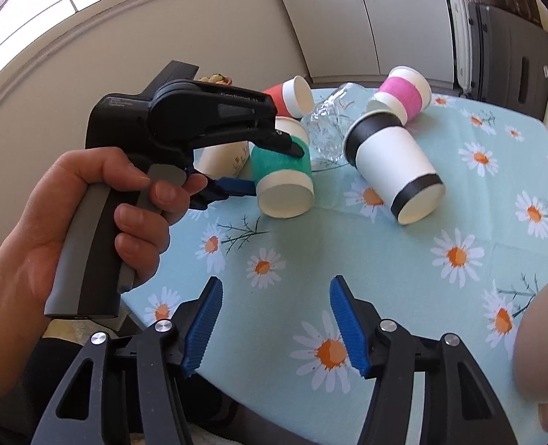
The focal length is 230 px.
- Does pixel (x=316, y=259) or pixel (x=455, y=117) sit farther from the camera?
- pixel (x=455, y=117)
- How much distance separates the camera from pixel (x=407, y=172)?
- 158 millimeters
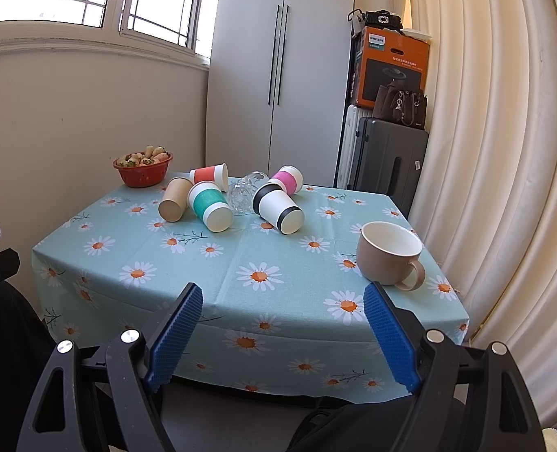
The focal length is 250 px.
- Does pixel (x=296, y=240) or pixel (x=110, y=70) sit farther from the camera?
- pixel (x=110, y=70)
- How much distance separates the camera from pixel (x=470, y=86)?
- 730 millimeters
